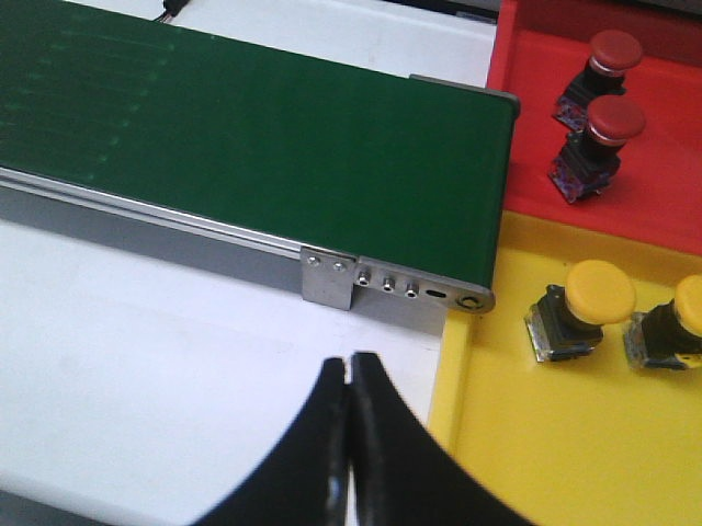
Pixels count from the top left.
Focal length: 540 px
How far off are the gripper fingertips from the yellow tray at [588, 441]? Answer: 26.5 cm.
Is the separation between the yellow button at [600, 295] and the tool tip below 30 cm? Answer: Yes.
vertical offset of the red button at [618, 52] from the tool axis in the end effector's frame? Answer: Up by 6.7 cm.
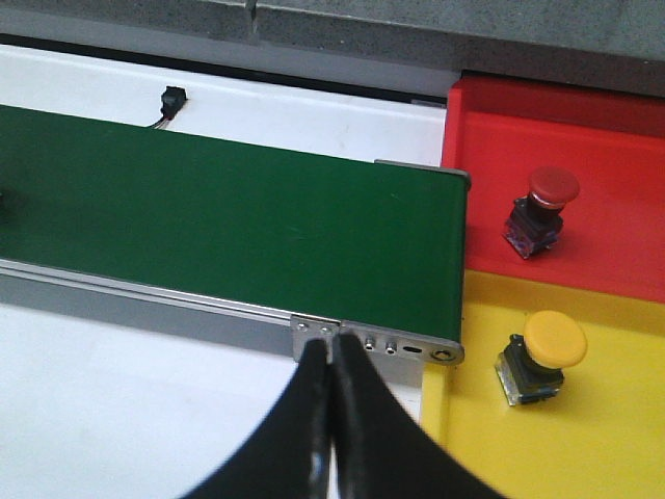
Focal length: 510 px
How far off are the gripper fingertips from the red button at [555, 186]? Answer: 33.4 cm.
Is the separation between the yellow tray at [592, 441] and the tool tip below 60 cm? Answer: Yes.
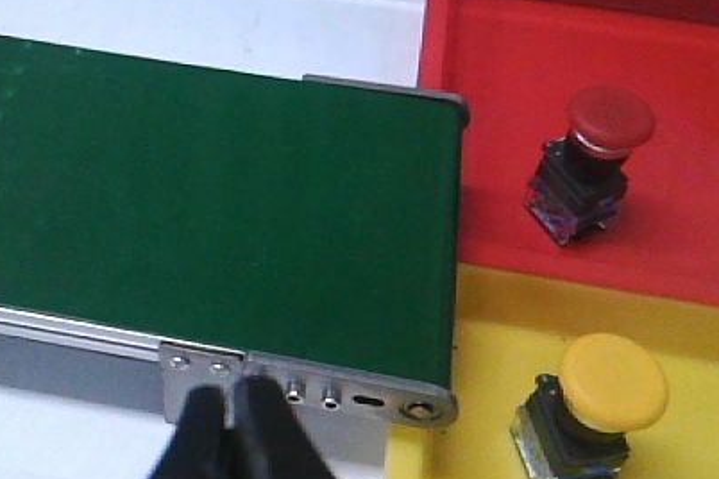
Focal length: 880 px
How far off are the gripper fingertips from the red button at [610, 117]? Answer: 33.3 cm.
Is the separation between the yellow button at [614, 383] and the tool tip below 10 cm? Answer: No.
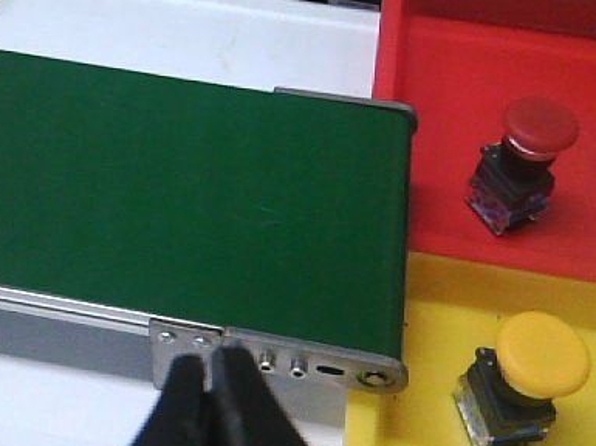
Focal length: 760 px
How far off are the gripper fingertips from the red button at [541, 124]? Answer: 33.5 cm.
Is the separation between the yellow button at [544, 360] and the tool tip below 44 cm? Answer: Yes.
